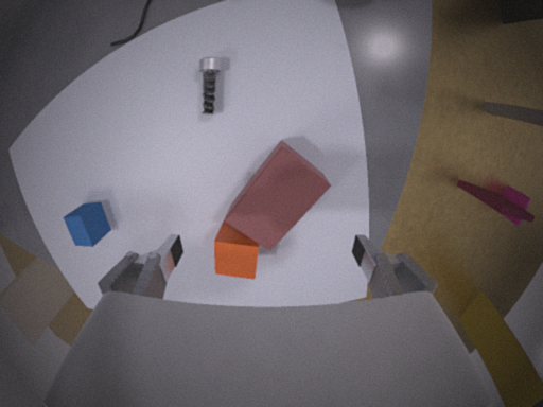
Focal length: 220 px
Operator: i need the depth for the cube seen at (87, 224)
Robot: 18.9 cm
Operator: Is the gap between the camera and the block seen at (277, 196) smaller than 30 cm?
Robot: yes
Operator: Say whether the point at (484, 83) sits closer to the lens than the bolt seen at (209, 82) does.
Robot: no
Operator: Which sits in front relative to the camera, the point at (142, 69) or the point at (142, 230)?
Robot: the point at (142, 69)
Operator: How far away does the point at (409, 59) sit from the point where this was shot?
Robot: 14.7 cm
